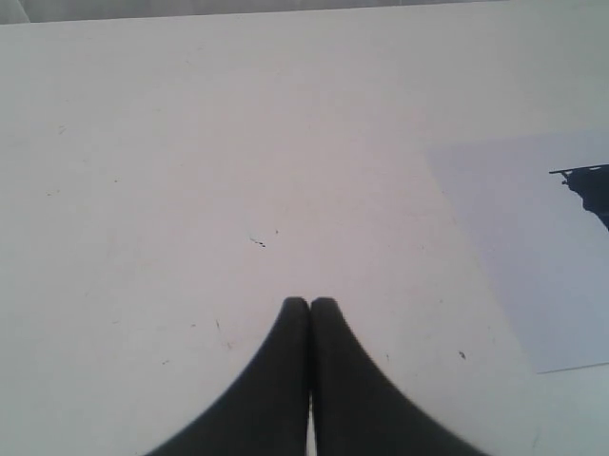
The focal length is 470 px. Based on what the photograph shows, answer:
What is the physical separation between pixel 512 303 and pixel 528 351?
0.104 feet

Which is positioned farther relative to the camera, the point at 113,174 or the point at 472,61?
the point at 472,61

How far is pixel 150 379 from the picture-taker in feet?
0.766

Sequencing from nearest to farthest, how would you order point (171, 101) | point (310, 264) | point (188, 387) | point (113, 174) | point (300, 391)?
point (300, 391), point (188, 387), point (310, 264), point (113, 174), point (171, 101)

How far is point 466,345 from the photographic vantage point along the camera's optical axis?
0.243 m

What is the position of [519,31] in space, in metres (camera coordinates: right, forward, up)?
(0.266, 0.582, 0.216)

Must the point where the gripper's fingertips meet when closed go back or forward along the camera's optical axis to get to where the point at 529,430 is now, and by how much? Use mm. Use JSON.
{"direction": "forward", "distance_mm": 88}

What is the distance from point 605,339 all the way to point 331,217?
0.561 feet

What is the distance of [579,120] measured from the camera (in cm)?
41.8

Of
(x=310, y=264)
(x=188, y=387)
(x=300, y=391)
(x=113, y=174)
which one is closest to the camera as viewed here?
(x=300, y=391)

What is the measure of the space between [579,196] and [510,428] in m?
0.199

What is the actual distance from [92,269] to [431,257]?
0.214 metres

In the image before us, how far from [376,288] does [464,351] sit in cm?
5.8

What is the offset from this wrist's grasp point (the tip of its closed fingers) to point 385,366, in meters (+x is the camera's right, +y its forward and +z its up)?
(0.040, 0.119, -0.049)

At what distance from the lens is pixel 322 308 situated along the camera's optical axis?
0.111 meters

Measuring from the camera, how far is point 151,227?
0.328 metres

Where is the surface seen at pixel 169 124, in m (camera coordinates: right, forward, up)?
(-0.124, 0.437, 0.076)

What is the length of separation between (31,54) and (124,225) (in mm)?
381

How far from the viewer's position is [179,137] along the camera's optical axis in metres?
0.420

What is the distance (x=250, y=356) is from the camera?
0.241 meters

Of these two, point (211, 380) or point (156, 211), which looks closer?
point (211, 380)

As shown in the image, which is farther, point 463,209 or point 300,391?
point 463,209

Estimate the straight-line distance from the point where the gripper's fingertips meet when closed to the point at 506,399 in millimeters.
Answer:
148

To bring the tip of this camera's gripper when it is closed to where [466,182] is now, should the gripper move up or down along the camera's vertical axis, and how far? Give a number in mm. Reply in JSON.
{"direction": "up", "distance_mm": 50}

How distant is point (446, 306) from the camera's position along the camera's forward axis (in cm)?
26.4

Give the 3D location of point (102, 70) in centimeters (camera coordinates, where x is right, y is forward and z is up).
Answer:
(-22.8, 53.8, 15.5)

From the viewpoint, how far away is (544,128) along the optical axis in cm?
40.9
